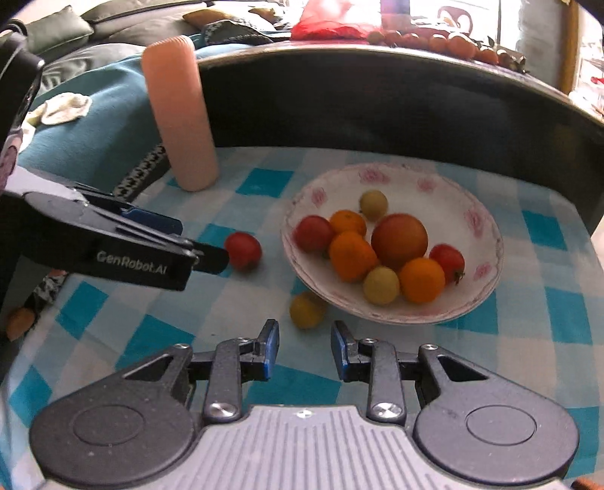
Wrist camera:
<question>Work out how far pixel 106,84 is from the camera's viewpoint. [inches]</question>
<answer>10.4 inches</answer>
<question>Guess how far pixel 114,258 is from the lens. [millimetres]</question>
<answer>95 millimetres</answer>
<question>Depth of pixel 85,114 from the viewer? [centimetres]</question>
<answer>21.9 centimetres</answer>
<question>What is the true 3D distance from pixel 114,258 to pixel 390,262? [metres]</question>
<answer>0.173 metres</answer>
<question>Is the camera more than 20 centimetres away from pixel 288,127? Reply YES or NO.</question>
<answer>YES</answer>
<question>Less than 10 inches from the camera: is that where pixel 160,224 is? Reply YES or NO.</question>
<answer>YES</answer>
